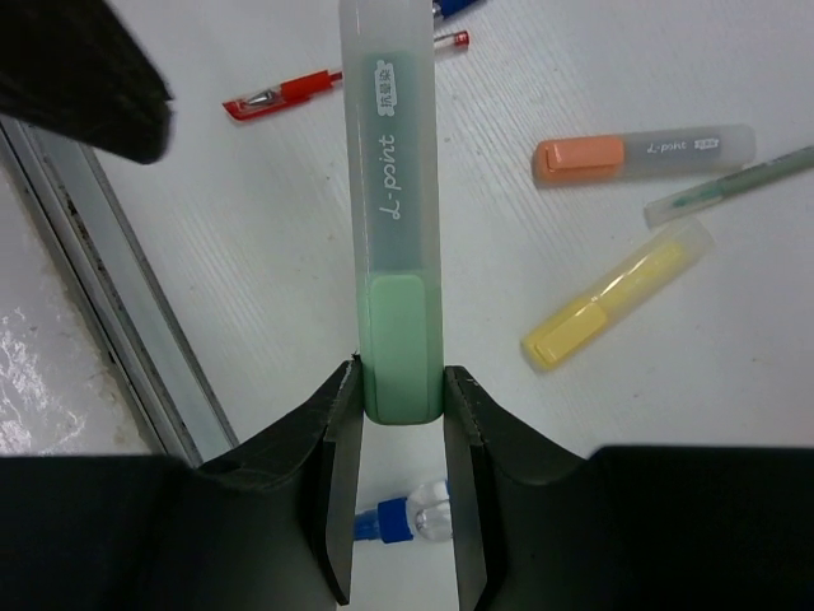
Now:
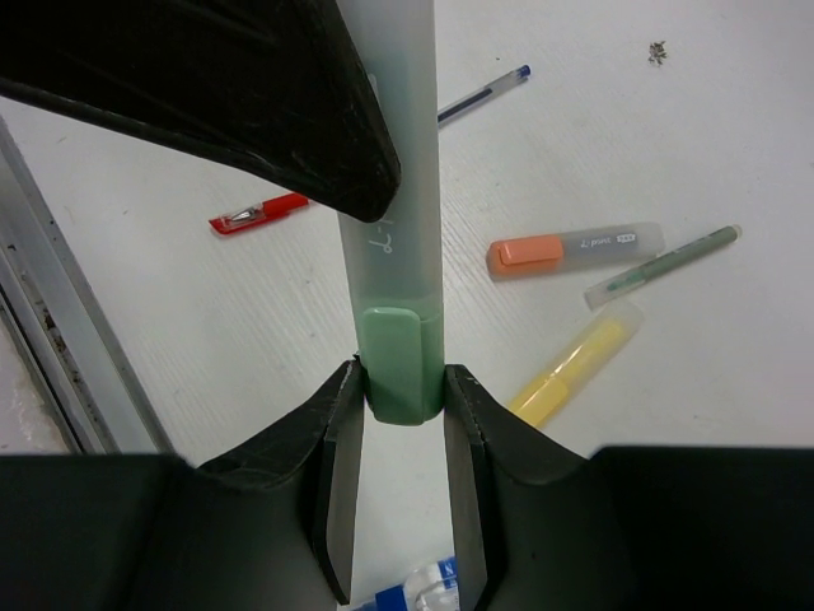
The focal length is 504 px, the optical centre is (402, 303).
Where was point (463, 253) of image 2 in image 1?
[505, 154]
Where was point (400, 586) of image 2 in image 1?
[403, 498]
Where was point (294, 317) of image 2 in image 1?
[312, 217]
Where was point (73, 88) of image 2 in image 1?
moved
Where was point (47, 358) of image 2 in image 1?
[68, 245]
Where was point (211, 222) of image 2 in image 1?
[225, 105]
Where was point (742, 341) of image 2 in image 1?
out of view
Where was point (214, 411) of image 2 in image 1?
[228, 311]
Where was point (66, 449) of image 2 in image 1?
[90, 336]
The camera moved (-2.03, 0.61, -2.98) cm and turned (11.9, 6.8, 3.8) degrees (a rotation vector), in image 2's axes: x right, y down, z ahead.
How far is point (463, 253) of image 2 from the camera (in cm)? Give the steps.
Same point in image 1: (505, 154)
Lens distortion: small
Corrected for the turn = (505, 154) rotated by (-11.9, -6.8, -3.8) degrees = (435, 260)
Shift in x = 435 - 463 = -28 px
Pixels from centre = 435 - 402 = 33 px
Depth = (focal length * move right - pixels from centre * move ahead) / shift = (504 * (-2.03) - 33 * (-2.98)) / (-28) = (-1023.12 - (-98.34)) / (-28) = -924.78 / (-28) = 33.0 cm
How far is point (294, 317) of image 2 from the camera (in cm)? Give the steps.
Same point in image 1: (312, 217)
Lens distortion: small
Corrected for the turn = (312, 217) rotated by (-11.9, -6.8, -3.8) degrees = (248, 330)
Shift in x = 248 - 294 = -46 px
Pixels from centre = 248 - 402 = -154 px
Depth = (focal length * move right - pixels from centre * move ahead) / shift = (504 * (-2.03) - (-154) * (-2.98)) / (-46) = (-1023.12 - 458.92) / (-46) = -1482.04 / (-46) = 32.2 cm
